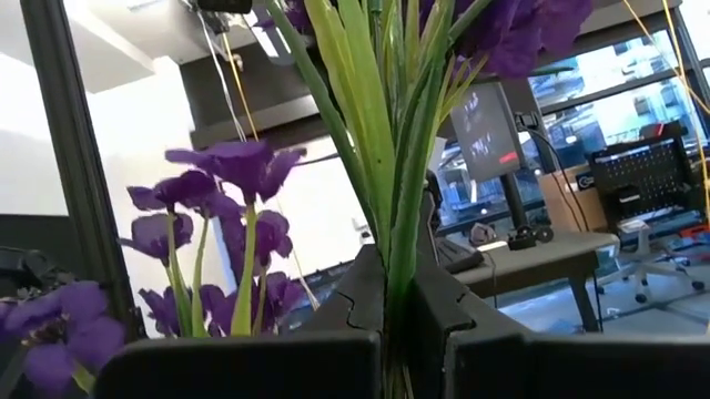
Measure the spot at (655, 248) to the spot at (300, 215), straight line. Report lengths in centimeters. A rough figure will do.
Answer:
282
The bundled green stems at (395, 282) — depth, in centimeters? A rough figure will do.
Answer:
9
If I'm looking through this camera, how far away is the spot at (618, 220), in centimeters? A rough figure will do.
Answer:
186
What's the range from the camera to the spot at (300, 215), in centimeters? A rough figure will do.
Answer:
283
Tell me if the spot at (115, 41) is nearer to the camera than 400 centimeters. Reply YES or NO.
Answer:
YES
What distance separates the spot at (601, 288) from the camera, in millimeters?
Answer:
3030
